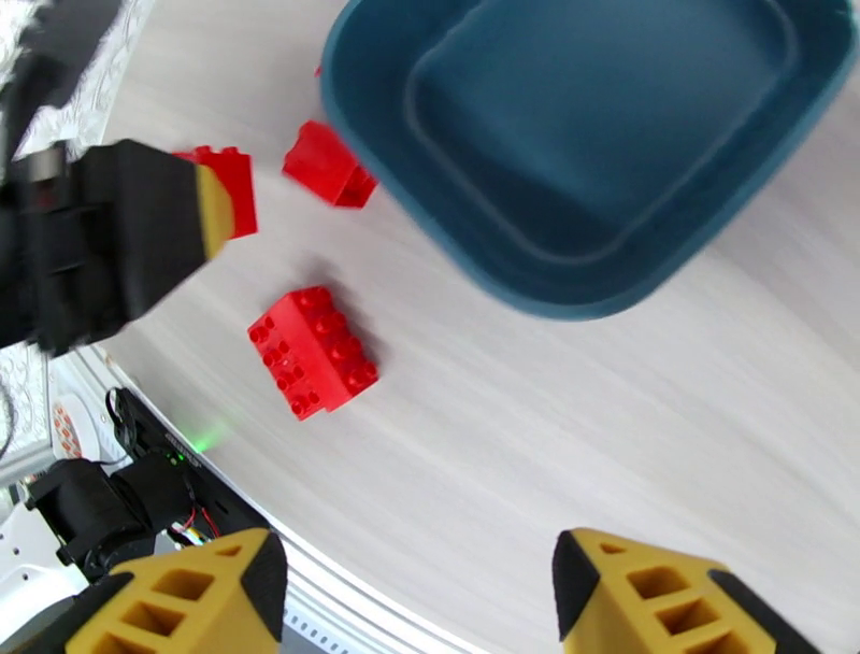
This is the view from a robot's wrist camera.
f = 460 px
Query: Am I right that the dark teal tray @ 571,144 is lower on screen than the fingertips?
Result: No.
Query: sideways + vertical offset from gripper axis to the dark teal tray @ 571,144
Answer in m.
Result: Right by 0.065 m / up by 0.075 m.
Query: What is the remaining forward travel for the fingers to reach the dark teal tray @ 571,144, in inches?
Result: 5.9 in.
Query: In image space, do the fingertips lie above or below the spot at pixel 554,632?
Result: Above.
